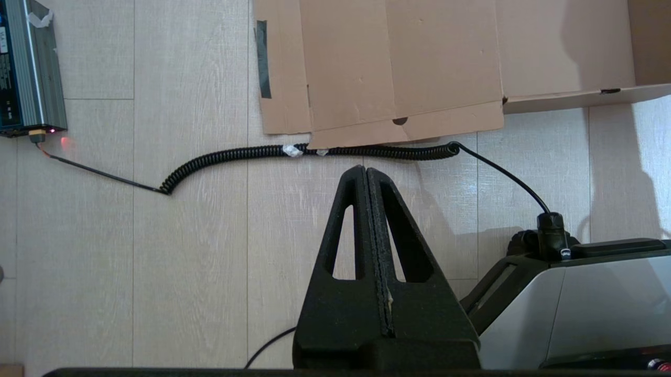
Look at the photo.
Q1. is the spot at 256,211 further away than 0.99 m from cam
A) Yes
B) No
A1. B

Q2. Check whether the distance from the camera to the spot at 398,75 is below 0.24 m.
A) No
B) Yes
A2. A

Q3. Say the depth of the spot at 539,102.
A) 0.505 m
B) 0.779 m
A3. A

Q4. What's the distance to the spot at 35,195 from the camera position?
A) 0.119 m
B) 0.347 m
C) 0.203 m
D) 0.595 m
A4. D

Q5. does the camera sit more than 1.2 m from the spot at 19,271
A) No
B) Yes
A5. A

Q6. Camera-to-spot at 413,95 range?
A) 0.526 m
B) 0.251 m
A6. A

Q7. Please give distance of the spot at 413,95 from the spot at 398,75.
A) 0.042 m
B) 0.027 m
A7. A

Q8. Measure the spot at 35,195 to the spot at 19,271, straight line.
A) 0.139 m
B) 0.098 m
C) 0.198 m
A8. A

